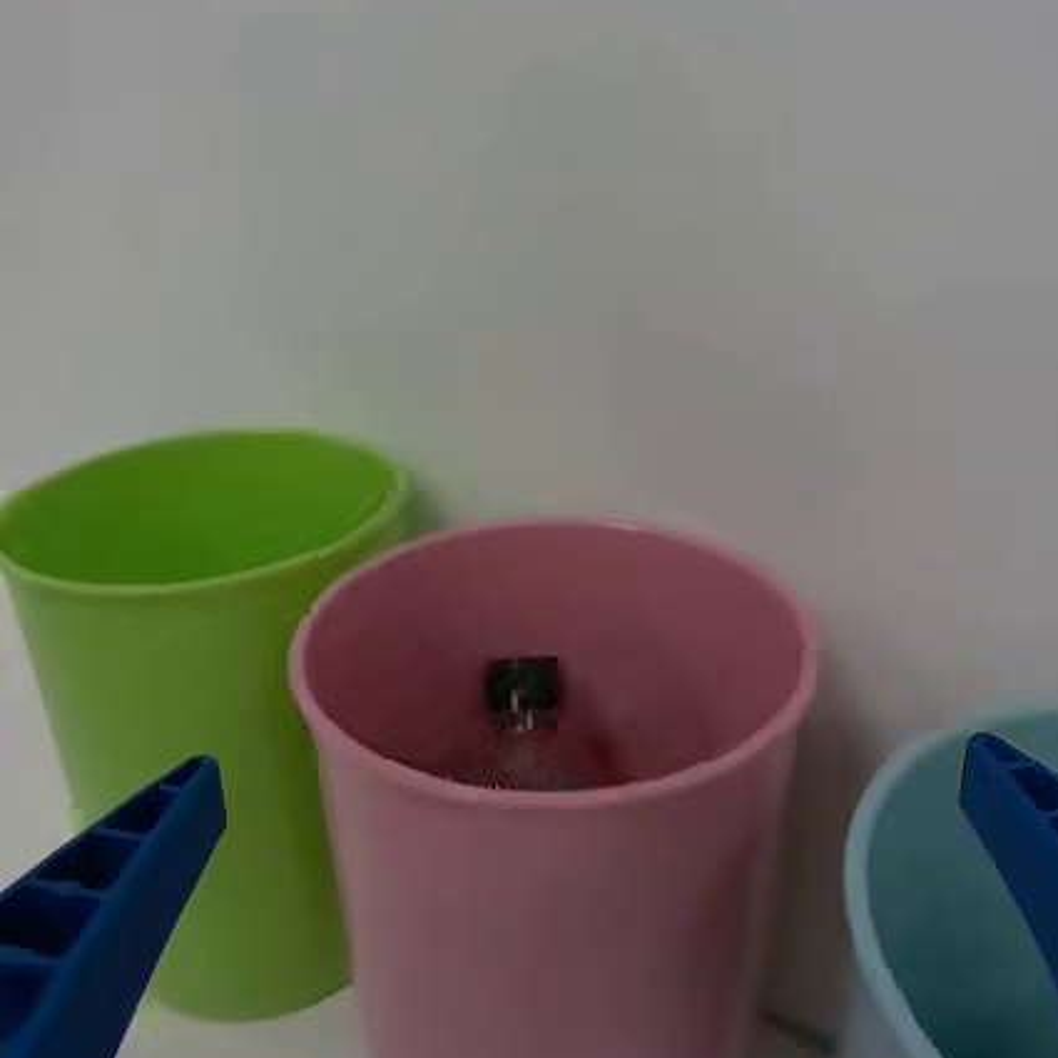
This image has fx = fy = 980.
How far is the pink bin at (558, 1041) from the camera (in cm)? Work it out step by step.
Actual size ~ 13.5 cm
Edges: (351, 942), (771, 859)
Size in pixels = sqrt((771 - 351)**2 + (942 - 859)**2) = 428 px
Depth = focal length * actual size / size in pixels = 980 * 13.5 / 428 = 30.9 cm
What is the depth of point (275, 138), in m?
0.437
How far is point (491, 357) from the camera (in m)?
0.405
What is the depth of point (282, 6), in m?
0.409
